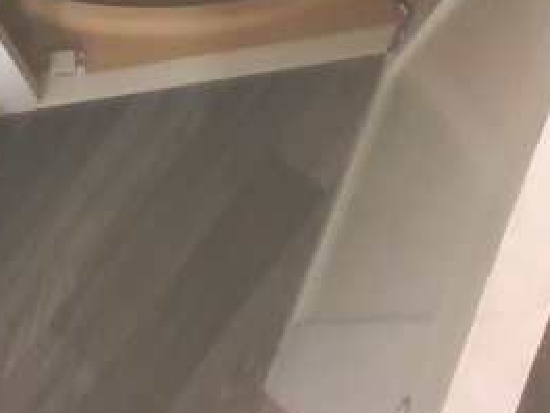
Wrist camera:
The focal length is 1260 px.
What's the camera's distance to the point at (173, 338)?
Approximately 1151 mm.
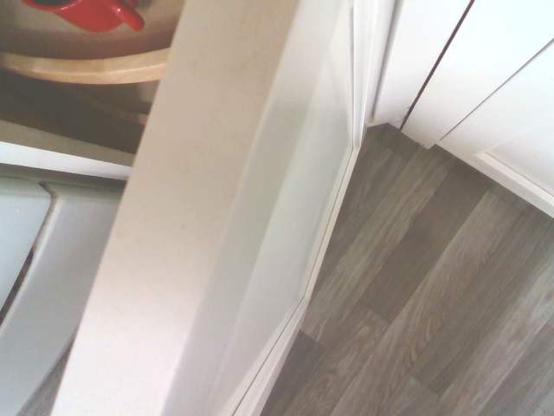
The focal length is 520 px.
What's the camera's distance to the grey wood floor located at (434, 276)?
Approximately 851 mm.
